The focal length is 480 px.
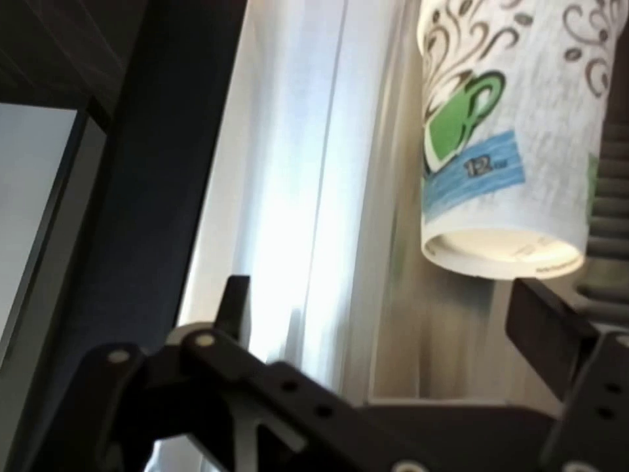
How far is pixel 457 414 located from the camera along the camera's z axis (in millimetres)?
94

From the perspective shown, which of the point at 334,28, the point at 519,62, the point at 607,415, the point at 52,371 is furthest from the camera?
the point at 334,28

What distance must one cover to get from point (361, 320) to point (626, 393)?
0.166 meters

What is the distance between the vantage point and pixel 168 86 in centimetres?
31.4

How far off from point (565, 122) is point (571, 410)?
0.132 metres

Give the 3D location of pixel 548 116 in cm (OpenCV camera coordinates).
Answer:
(8.8, -4.5, 18.6)

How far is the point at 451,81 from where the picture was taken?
0.207 meters

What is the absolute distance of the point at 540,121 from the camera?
18.6 centimetres

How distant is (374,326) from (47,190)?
7.387 feet

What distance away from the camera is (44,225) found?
2046 millimetres

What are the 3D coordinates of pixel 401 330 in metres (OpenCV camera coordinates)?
(0.045, 0.050, 0.256)

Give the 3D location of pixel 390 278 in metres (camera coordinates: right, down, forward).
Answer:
(0.041, 0.023, 0.263)

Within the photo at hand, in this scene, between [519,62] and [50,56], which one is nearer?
[519,62]

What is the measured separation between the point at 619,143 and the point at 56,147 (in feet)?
7.906

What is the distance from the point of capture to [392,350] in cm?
25.2

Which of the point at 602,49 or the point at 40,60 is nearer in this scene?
the point at 602,49

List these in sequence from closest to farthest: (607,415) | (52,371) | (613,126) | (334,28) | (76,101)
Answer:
(607,415) < (52,371) < (613,126) < (334,28) < (76,101)

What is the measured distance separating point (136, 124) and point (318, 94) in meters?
0.119

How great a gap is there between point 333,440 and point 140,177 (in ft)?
0.819

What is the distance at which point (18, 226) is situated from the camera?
2035 mm

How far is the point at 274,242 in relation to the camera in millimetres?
267

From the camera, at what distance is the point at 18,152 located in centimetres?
217.4

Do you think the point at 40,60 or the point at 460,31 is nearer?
the point at 460,31
